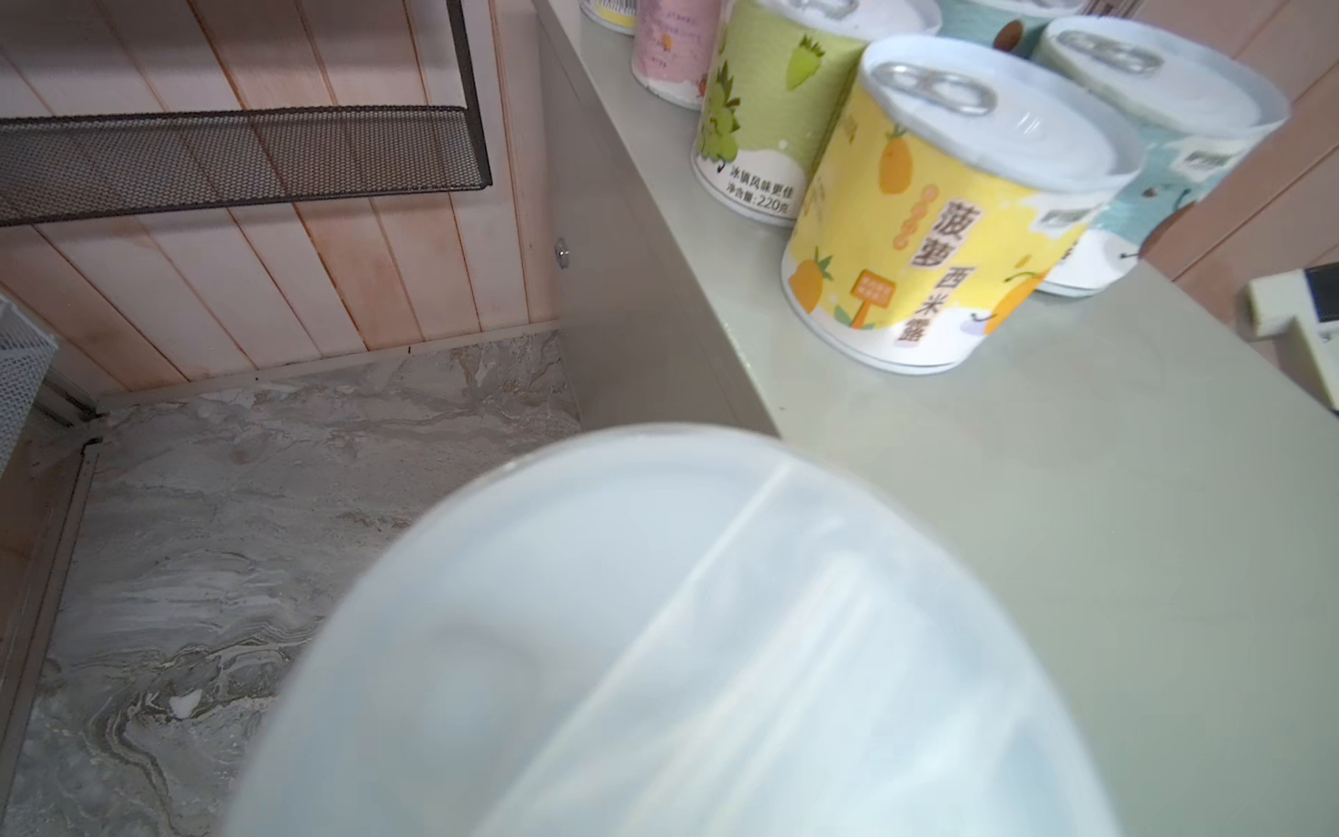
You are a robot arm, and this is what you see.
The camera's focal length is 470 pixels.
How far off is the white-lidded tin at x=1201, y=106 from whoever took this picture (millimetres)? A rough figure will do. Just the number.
148
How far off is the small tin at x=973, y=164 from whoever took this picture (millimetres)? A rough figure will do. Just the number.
108
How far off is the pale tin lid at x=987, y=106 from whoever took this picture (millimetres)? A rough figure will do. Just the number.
124
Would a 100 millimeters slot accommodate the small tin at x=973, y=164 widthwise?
yes
